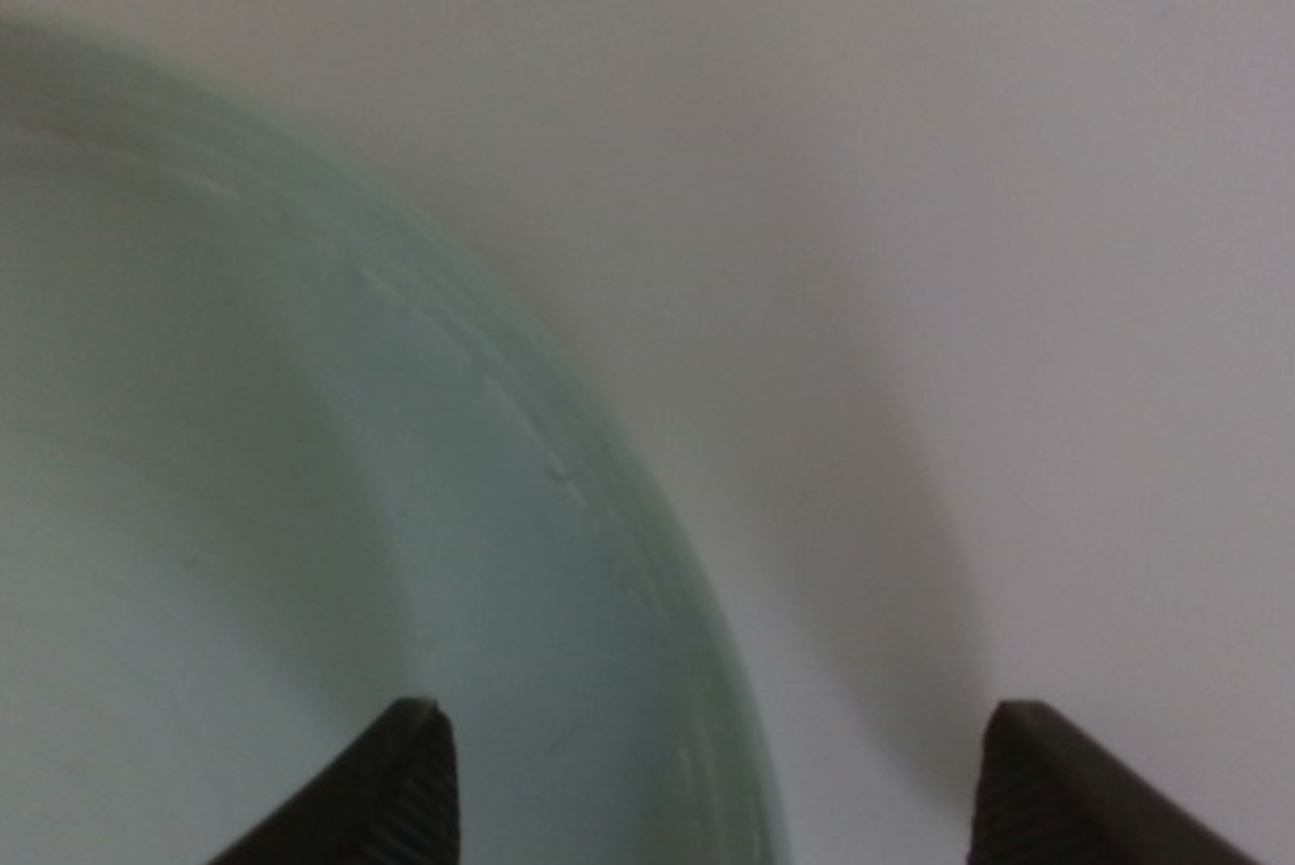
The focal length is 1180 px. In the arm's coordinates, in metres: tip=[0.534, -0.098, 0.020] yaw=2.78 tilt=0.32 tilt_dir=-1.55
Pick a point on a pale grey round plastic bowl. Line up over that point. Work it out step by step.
Pale grey round plastic bowl: at (238, 497)
Where the gripper would land: (714, 768)
Error right in the image ≈ -0.055 m
Error up in the image ≈ 0.029 m
Image right, in the arm's axes = (cos(yaw), sin(yaw)) = (cos(2.78), sin(2.78)) = (-0.935, 0.354)
Image up, in the arm's axes = (-sin(yaw), cos(yaw)) = (-0.354, -0.935)
Move = error right × image right + error up × image up = -0.055 × (-0.935, 0.354) + 0.029 × (-0.354, -0.935) = (0.041, -0.047) m
Goal = tip + move = (0.534, -0.098) + (0.041, -0.047) = (0.575, -0.145) m
Length of the move = √(0.041² + (-0.047)²) = 0.062 m
Lined up before moving (within 0.02 m)? 0.062 ≥ 0.02, so no
